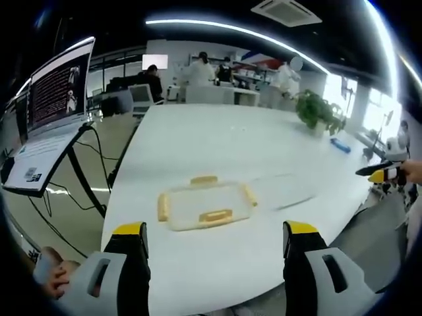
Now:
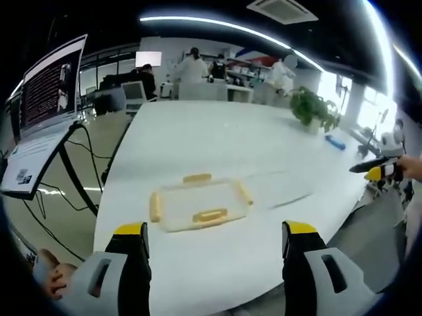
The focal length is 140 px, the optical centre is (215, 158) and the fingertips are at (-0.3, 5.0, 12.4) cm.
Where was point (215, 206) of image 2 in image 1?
[220, 207]
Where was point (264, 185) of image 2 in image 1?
[268, 187]
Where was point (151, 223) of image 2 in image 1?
[159, 222]
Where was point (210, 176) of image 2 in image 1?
[216, 179]
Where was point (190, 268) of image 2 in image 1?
[194, 266]
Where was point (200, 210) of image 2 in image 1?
[206, 210]
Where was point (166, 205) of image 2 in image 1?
[173, 205]
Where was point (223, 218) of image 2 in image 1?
[228, 219]
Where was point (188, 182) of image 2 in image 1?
[195, 183]
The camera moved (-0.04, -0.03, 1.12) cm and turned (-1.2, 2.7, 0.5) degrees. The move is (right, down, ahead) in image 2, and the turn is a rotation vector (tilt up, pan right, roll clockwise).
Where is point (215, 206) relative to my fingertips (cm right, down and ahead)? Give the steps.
In image 1: (220, 207)
Lens distortion: small
Corrected for the turn = (220, 207) rotated by (1.2, -2.7, -0.5) degrees = (214, 204)
Parallax in y = 204 − 206 = -2 px, too small to triangulate
Depth ≈ 27.0 cm
Right of the camera ≈ 0.0 cm
Down from the camera ≈ 9.7 cm
From the fingertips = (right, down, depth) − fingertips = (0.0, 9.7, 27.0) − (-0.3, 5.0, 12.4) = (0.3, 4.7, 14.6) cm
Between the fingers? no
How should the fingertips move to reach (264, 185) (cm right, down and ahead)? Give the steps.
In image 1: (268, 187)
Lens distortion: small
Corrected for the turn = (268, 187) rotated by (1.2, -2.7, -0.5) degrees = (261, 183)
Parallax in x = 261 − 264 = -3 px, too small to triangulate
Depth ≈ 33.5 cm
Right of the camera ≈ 12.3 cm
Down from the camera ≈ 6.9 cm
From the fingertips = (right, down, depth) − fingertips = (12.3, 6.9, 33.5) − (-0.3, 5.0, 12.4) = (12.6, 1.9, 21.1) cm
Between the fingers? no
